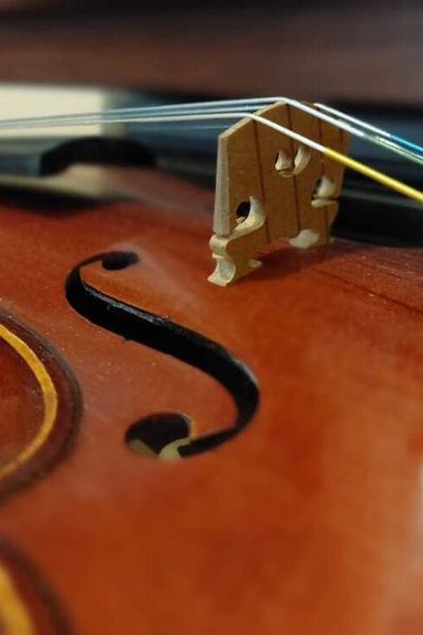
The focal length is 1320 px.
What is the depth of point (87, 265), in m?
0.27
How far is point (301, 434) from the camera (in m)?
0.20
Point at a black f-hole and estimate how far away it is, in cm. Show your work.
Pixel: (167, 343)
Endpoints: (76, 267), (250, 417)
Apparent size = √((250 - 76)² + (417 - 267)²) = 230 px
True size ≈ 4.1 cm
Depth = focal length · true size / apparent size = 1320 · 4.1 / 230 = 23.5 cm
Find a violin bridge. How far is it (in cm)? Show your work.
Pixel: (272, 188)
Endpoints: (221, 286), (312, 116)
Apparent size = √((312 - 221)² + (286 - 116)²) = 193 px
True size ≈ 3.6 cm
Depth = focal length · true size / apparent size = 1320 · 3.6 / 193 = 24.6 cm
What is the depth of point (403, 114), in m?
0.33
